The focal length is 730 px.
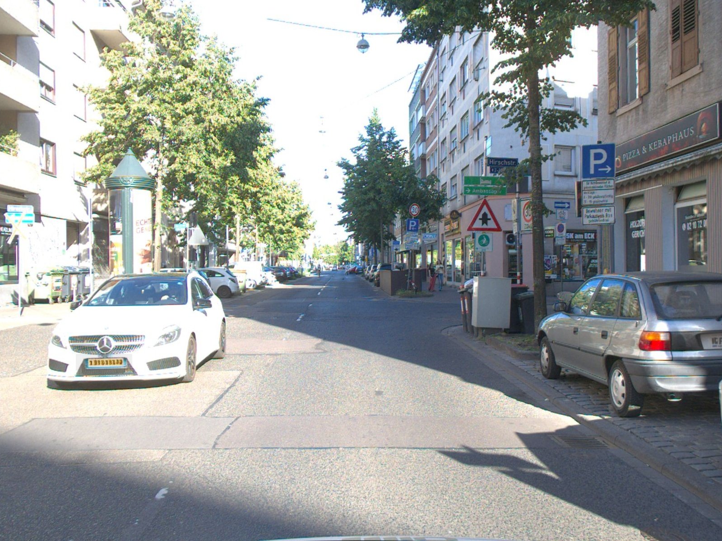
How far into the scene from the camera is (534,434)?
22.5 feet

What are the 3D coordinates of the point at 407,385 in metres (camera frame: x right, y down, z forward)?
(0.61, 1.44, 9.58)

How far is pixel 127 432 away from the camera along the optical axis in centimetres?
669

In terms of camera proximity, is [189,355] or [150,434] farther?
[189,355]

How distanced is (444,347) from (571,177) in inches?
875

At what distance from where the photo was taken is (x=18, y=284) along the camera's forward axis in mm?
27701

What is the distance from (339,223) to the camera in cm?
7594

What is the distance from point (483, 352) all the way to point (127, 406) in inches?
279

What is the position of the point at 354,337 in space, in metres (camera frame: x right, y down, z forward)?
(-0.14, 1.38, 15.68)

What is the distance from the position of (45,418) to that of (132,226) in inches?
739

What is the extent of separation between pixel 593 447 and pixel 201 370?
5587 millimetres

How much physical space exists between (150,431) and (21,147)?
24.7 meters

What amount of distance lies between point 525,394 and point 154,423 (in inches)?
182

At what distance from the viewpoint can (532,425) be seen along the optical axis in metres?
7.36

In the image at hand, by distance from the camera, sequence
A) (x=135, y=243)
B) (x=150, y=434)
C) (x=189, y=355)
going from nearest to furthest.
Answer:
(x=150, y=434) < (x=189, y=355) < (x=135, y=243)

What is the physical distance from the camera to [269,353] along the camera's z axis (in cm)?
1307

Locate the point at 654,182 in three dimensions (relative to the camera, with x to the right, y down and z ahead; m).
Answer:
(6.58, -1.88, 16.31)

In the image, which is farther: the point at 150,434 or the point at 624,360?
the point at 624,360

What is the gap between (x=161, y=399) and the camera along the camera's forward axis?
8390mm

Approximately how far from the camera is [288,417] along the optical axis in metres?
7.39

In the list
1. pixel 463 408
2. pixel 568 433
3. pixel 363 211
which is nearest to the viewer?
pixel 568 433

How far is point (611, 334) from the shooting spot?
7824mm
